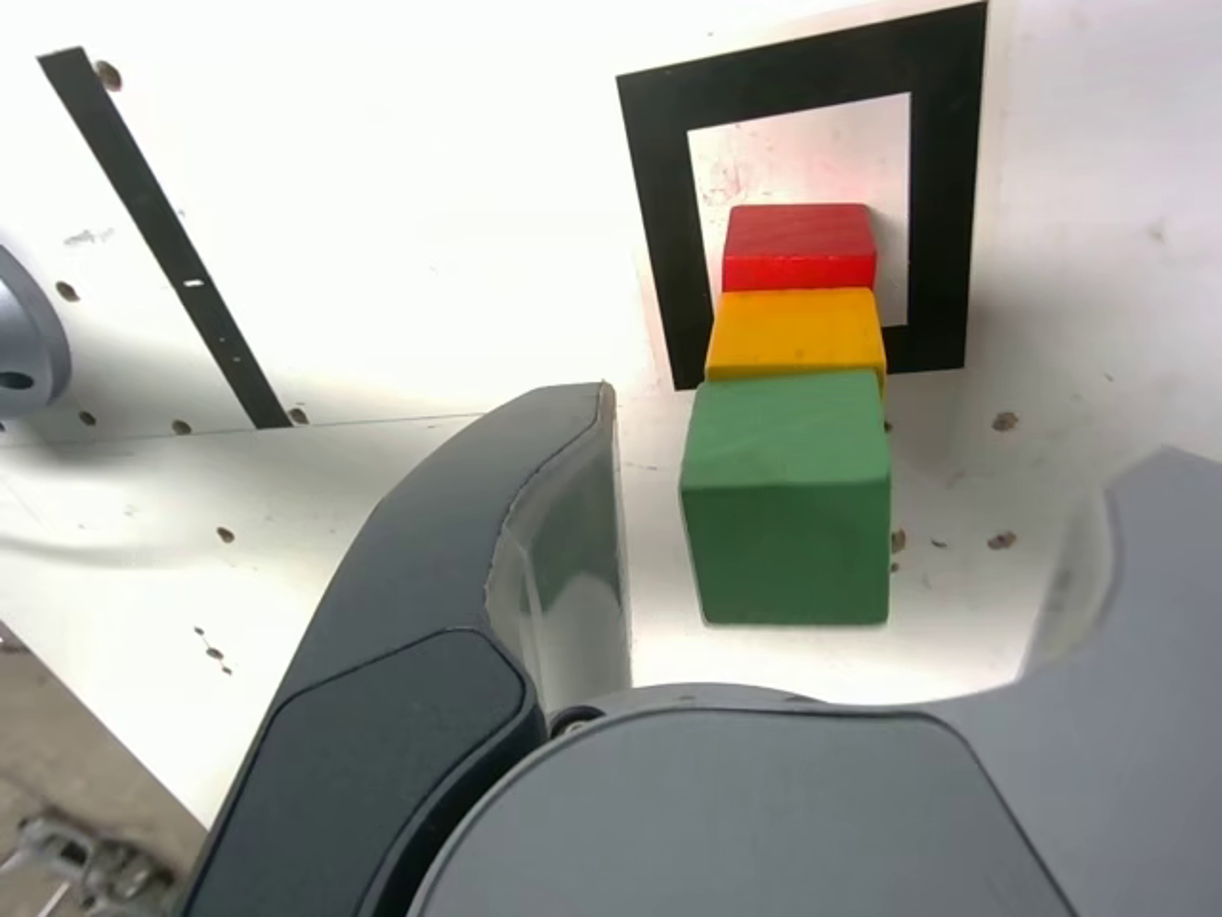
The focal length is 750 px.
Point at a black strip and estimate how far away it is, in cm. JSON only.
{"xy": [69, 71], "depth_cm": 24.6}
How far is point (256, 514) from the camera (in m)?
0.364
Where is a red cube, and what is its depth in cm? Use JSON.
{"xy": [783, 247], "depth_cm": 20.0}
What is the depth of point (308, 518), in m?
0.358
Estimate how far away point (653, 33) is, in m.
0.205
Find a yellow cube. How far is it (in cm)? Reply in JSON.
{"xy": [770, 333], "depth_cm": 18.1}
